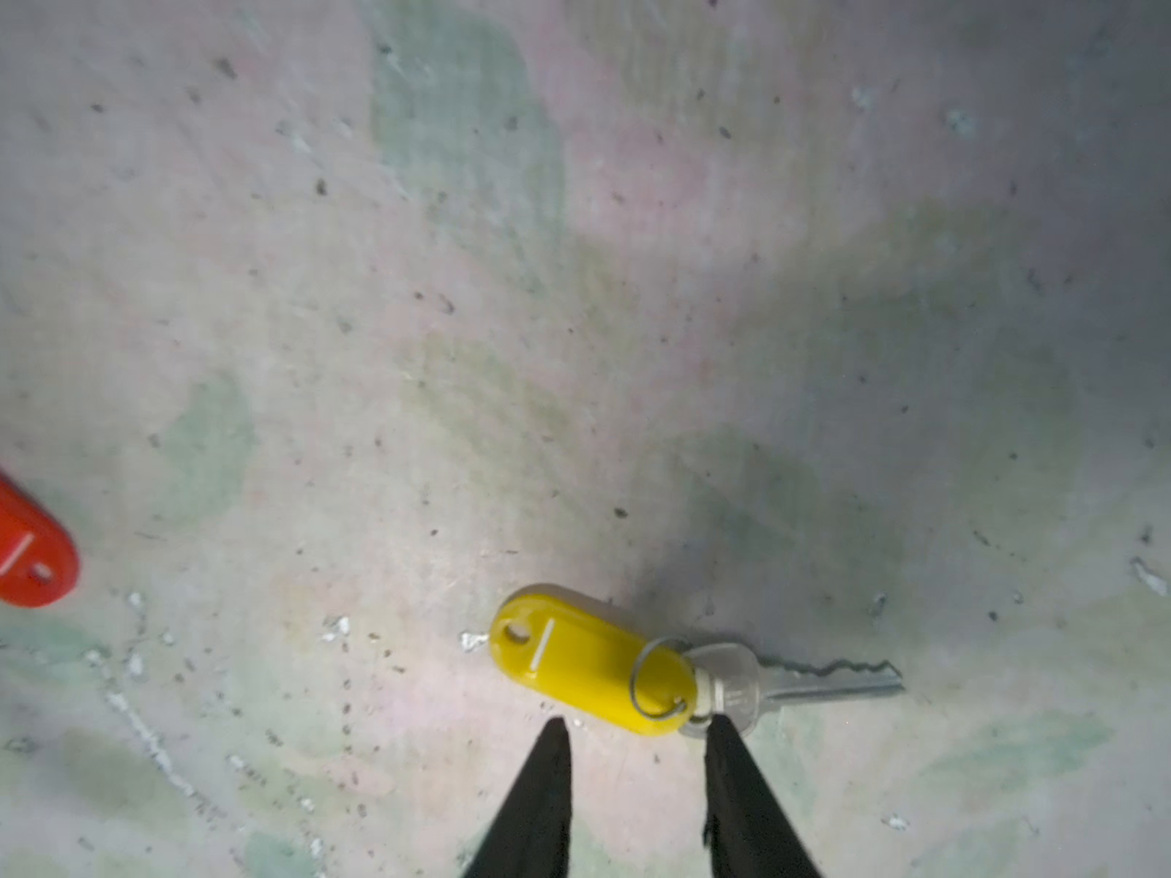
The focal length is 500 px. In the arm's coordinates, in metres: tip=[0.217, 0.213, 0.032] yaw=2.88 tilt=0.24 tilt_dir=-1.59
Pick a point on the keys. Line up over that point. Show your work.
Keys: pixel (586, 662)
Spot straight below the gripper: (630, 694)
Error right in the image ~ -0.010 m
Error up in the image ~ 0.006 m
Image right, in the arm's axes = (cos(yaw), sin(yaw)) = (cos(2.88), sin(2.88)) = (-0.966, 0.259)
Image up, in the arm's axes = (-sin(yaw), cos(yaw)) = (-0.259, -0.966)
Move = error right * image right + error up * image up = -0.010 * (-0.966, 0.259) + 0.006 * (-0.259, -0.966) = (0.008, -0.008) m
Goal = tip + move = (0.217, 0.213) + (0.008, -0.008) = (0.225, 0.205) m
Distance to move = sqrt(0.008**2 + (-0.008)**2) = 0.011 m
Lined up before moving (within 0.02 m)? 0.011 < 0.02, so yes
